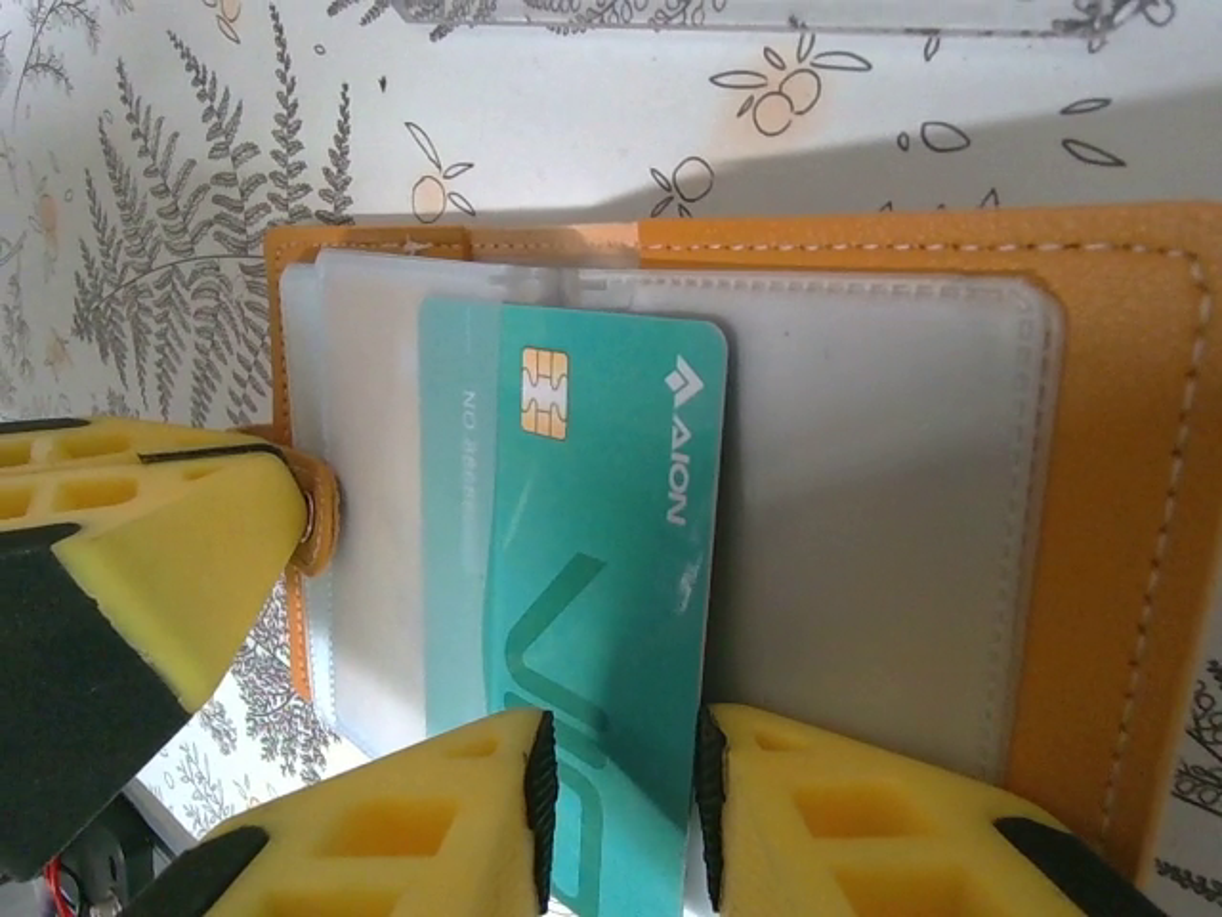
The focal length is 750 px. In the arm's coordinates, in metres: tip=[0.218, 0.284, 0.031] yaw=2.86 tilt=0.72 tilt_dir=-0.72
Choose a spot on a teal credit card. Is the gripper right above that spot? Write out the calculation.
Teal credit card: pixel (583, 518)
Spot straight below the gripper: (639, 732)
Offset right in the image: about -0.010 m
Offset up in the image: about 0.027 m
Image right, in the arm's axes = (cos(yaw), sin(yaw)) = (cos(2.86), sin(2.86)) = (-0.961, 0.278)
Image up, in the arm's axes = (-sin(yaw), cos(yaw)) = (-0.278, -0.961)
Move = offset right * image right + offset up * image up = -0.010 * (-0.961, 0.278) + 0.027 * (-0.278, -0.961) = (0.002, -0.029) m
Goal = tip + move = (0.218, 0.284) + (0.002, -0.029) = (0.220, 0.255) m
Length of the move = sqrt(0.002^2 + (-0.029)^2) = 0.029 m
Lined up (within 0.02 m)? 0.029 >= 0.02, so no
